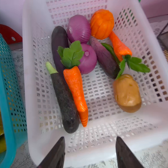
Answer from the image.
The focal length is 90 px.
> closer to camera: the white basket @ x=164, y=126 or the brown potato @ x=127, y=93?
white basket
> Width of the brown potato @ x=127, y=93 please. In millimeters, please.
56
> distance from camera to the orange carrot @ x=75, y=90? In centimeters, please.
22.0
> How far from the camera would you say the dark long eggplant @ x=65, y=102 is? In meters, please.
0.217
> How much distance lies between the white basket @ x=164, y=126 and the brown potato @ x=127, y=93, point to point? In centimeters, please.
8.3
